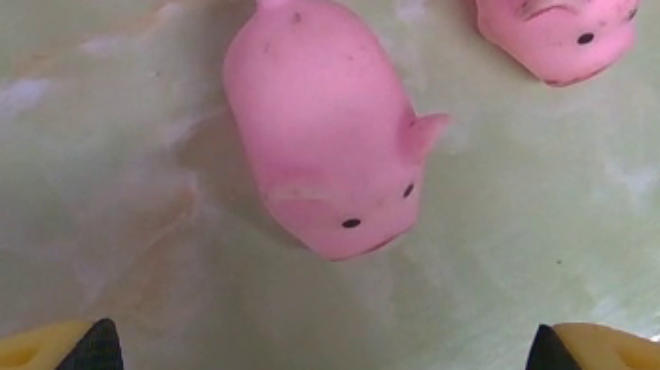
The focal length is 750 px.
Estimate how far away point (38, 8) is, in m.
0.144
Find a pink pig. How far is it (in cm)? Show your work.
Location: (338, 145)
Edges: (239, 31), (411, 224)
Size in pixels = √((411 − 239)² + (224 − 31)²) = 259 px
Actual size ≈ 4.4 cm
Depth = focal length × actual size ÷ size in pixels = 750 × 4.4 ÷ 259 = 12.7 cm
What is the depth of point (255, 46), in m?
0.125
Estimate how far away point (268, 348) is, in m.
0.137
